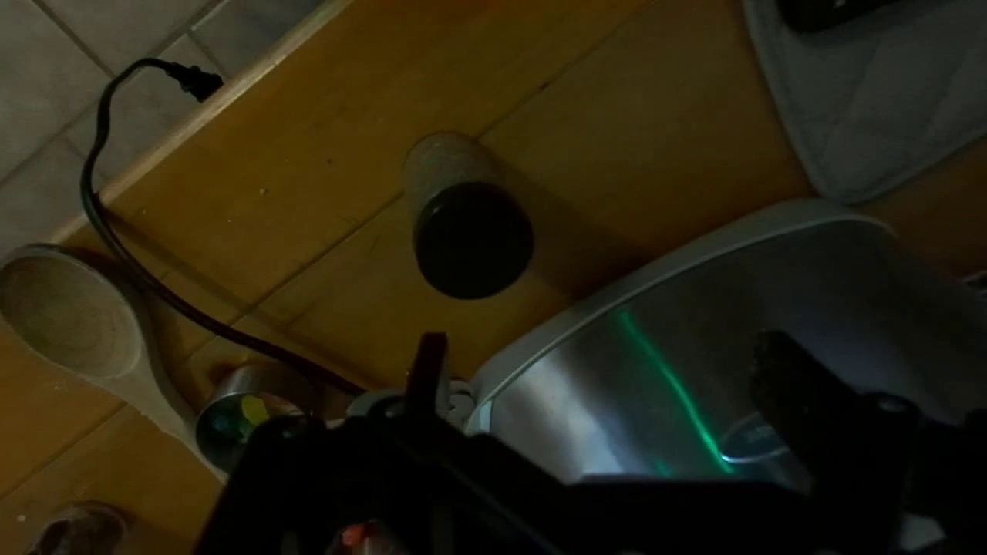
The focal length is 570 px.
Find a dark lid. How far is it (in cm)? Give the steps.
Location: (473, 239)
Edges: (427, 281), (514, 202)
Span in the image = sqrt((514 - 427)**2 + (281 - 202)**2) = 118 px
Actual span ~ 4.4 cm
Depth = focal length * actual span / span in the image = 570 * 4.4 / 118 = 21.3 cm
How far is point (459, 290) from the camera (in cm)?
21.6
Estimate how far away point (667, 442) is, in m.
0.233
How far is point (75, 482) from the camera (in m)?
0.331
